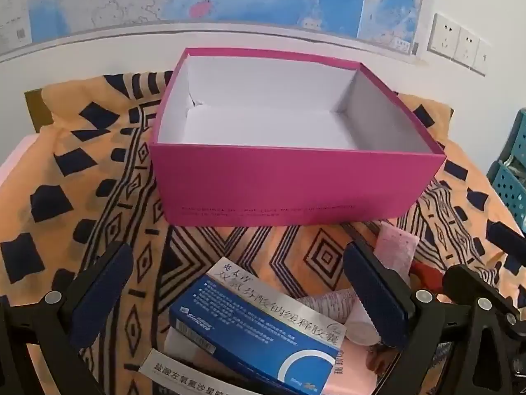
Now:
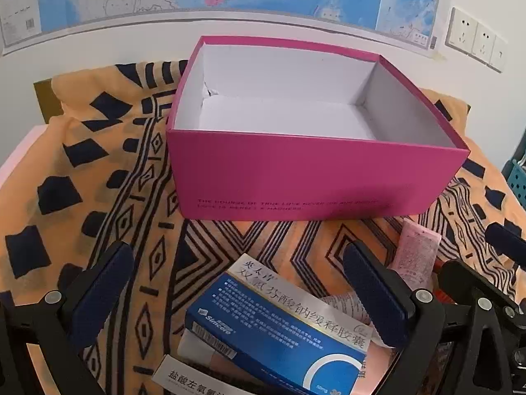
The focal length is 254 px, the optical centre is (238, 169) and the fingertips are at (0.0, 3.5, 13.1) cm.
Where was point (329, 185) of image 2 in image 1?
[305, 192]
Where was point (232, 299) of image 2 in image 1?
[211, 298]
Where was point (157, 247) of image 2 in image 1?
[144, 252]
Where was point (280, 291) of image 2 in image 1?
[256, 291]
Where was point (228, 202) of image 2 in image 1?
[210, 209]
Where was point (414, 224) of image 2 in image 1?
[392, 227]
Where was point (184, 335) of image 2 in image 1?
[169, 333]
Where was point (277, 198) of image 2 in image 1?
[257, 205]
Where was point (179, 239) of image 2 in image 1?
[165, 244]
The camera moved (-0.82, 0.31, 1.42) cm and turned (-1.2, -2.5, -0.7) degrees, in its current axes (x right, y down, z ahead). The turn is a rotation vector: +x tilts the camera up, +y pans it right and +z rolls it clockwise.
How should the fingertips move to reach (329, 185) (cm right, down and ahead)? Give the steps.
In image 1: (305, 192)
Lens distortion: too large to triangulate
Estimated depth ≈ 20.6 cm
Right of the camera ≈ 7.7 cm
Down from the camera ≈ 1.3 cm
From the fingertips = (right, down, depth) - fingertips = (7.7, 1.3, 20.6) - (0.0, 3.5, 13.1) = (7.7, -2.2, 7.5) cm
Would closing now pinch that exact spot? no
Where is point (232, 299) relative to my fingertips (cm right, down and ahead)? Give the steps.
In image 1: (211, 298)
Lens distortion: too large to triangulate
Estimated depth ≈ 13.4 cm
Right of the camera ≈ -0.3 cm
Down from the camera ≈ 7.5 cm
From the fingertips = (right, down, depth) - fingertips = (-0.3, 7.5, 13.4) - (0.0, 3.5, 13.1) = (-0.3, 4.0, 0.3) cm
Would closing now pinch that exact spot? no
